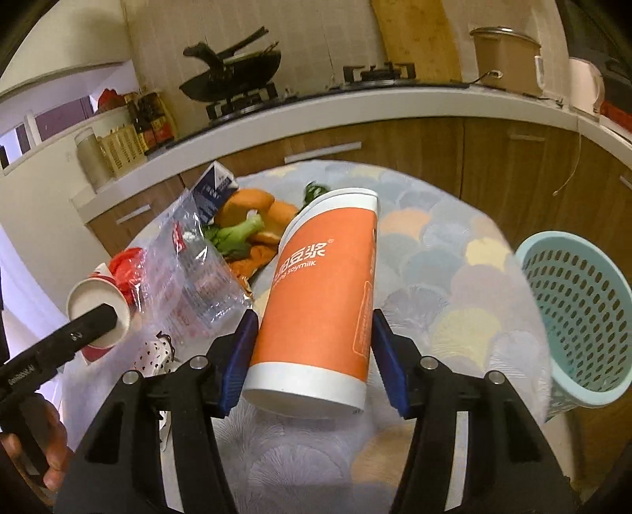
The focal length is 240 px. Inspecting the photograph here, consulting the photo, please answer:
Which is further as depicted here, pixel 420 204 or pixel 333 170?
pixel 333 170

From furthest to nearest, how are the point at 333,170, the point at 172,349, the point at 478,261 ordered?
the point at 333,170 > the point at 478,261 > the point at 172,349

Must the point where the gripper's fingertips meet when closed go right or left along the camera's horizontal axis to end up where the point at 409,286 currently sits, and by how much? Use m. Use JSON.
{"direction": "right", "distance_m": 0.074}

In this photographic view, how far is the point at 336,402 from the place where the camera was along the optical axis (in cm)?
7.3

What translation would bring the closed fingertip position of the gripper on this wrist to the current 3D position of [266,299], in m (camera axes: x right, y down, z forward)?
(-0.044, 0.000, 0.076)

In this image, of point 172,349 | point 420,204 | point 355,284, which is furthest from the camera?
point 420,204

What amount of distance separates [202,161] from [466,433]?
525 millimetres

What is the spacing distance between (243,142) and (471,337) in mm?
434

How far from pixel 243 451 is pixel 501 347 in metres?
0.188

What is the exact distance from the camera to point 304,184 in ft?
1.125

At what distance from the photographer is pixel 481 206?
0.496 metres

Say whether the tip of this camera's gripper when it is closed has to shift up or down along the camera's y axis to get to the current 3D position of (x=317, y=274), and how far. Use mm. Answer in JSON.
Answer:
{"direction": "up", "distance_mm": 29}

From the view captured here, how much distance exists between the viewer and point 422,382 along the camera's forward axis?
0.066m

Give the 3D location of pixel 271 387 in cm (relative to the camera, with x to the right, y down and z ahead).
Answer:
(-1.5, 4.5, 7.5)

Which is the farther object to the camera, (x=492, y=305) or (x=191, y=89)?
(x=191, y=89)

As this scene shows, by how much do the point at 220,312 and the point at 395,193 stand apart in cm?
23.4

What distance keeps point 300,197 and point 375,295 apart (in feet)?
0.613

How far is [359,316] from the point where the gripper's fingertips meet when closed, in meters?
0.041

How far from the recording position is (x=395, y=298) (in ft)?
0.584

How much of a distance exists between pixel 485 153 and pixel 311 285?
540 millimetres

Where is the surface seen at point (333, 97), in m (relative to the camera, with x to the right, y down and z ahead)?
(0.032, -0.279, 0.361)

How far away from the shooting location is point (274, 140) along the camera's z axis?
400 millimetres

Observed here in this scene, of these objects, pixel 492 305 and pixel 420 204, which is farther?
pixel 420 204

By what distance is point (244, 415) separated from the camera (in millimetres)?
134

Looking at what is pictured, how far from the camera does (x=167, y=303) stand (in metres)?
0.176

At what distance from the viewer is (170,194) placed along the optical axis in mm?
456

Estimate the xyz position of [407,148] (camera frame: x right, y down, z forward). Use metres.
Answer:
(0.179, -0.210, 0.413)
